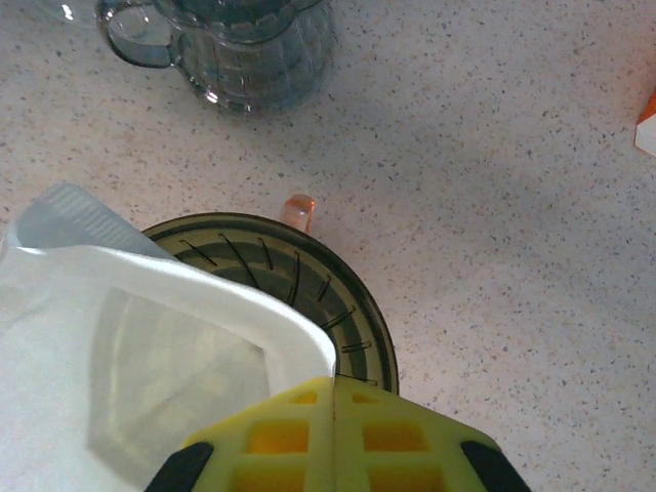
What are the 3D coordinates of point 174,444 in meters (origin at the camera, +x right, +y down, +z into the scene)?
(-0.047, 0.059, 0.120)

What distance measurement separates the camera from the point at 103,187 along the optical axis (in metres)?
0.28

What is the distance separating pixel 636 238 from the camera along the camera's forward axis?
11.62 inches

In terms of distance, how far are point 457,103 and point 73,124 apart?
0.27 meters

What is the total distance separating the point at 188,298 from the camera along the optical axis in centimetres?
10.0

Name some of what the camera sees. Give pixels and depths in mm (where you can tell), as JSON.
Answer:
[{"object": "glass jug", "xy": [246, 51]}, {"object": "coffee filter", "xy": [154, 338], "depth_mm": 115}, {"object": "dripper", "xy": [338, 297], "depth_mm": 127}]

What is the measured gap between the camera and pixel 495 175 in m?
0.29

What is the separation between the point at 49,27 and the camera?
0.28 meters

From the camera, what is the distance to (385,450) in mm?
71

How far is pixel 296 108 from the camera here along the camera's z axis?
28.6cm

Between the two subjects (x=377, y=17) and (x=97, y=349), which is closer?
(x=97, y=349)

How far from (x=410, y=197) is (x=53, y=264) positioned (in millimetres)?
232

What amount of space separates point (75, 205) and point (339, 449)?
0.285 ft

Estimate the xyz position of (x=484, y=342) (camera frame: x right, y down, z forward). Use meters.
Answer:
(0.112, 0.067, 0.289)

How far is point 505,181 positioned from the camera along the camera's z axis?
0.29 meters

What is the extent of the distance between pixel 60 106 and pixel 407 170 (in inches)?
9.78

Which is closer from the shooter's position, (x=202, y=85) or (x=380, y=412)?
(x=380, y=412)

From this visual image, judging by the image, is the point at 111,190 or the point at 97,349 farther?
the point at 111,190
